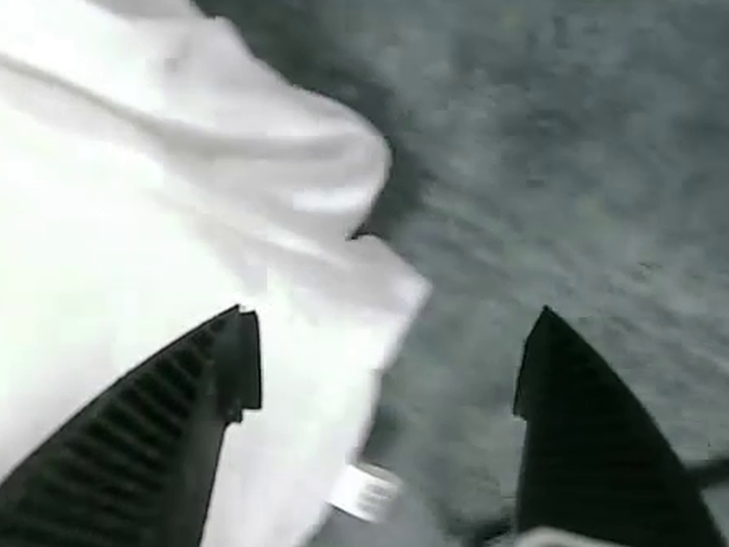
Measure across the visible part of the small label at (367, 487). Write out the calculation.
Actual size ≈ 1.3 cm
Edges: (355, 516), (378, 466)
Size in the image = √((378 − 355)² + (516 − 466)²) = 55 px
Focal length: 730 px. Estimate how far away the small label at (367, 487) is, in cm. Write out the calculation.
Depth = focal length × actual size / size in the image = 730 × 1.3 / 55 = 17.3 cm
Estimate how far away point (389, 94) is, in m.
0.14
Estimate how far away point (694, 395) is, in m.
0.15
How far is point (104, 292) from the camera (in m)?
0.15
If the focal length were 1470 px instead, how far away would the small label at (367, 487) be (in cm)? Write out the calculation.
Depth = focal length × actual size / size in the image = 1470 × 1.3 / 55 = 34.7 cm
